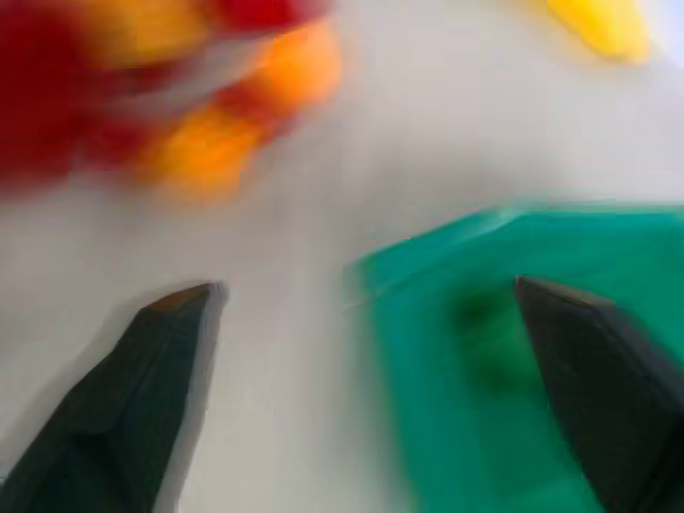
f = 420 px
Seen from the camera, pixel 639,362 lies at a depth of 6.4 cm.
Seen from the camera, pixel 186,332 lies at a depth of 7.8 cm.
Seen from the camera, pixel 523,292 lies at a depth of 10.0 cm.
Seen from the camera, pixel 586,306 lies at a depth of 7.6 cm.
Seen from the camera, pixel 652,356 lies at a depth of 6.4 cm.
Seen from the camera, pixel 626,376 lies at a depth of 6.4 cm.
